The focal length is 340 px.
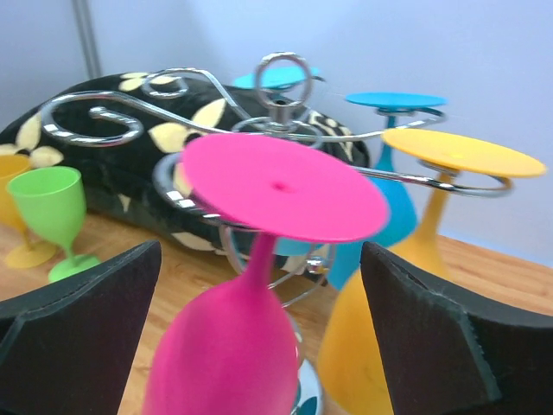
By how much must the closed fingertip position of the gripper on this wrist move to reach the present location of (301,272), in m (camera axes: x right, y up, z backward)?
(0.045, -0.074, -0.316)

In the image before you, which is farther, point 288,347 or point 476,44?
point 476,44

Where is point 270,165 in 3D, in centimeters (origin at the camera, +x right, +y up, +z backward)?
(-0.1, 1.5, -12.7)

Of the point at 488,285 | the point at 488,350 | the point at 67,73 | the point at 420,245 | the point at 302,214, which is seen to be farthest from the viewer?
the point at 67,73

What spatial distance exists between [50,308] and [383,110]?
0.23m

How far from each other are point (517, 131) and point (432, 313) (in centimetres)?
62.3

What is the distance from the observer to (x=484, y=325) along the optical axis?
6.4cm

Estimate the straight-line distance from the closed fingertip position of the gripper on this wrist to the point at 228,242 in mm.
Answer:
130

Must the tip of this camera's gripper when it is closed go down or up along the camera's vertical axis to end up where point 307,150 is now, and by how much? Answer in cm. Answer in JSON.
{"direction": "up", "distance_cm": 4.3}

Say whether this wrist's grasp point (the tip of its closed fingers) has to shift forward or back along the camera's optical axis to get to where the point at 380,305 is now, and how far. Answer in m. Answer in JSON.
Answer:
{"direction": "back", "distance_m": 0.026}

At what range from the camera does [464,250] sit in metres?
0.65

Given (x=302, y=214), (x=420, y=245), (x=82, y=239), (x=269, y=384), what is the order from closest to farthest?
1. (x=302, y=214)
2. (x=269, y=384)
3. (x=420, y=245)
4. (x=82, y=239)

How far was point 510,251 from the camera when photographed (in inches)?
25.56

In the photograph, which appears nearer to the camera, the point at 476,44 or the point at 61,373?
the point at 61,373

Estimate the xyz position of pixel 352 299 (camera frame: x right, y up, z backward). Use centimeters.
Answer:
(4.7, -5.7, -20.4)

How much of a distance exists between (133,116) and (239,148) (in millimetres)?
478

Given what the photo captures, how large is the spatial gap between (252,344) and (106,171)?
50.8cm

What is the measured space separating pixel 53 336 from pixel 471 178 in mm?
696

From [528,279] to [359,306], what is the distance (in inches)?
22.27

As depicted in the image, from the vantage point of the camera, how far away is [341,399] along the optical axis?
0.21 metres

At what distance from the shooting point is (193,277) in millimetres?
547

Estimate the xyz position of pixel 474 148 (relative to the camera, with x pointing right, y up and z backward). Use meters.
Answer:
(0.106, 0.030, -0.175)

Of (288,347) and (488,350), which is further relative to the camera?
(288,347)

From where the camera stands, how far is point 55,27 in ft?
2.65

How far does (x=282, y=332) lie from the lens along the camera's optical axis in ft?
0.51

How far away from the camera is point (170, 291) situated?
517mm

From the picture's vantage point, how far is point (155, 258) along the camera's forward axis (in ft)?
0.48
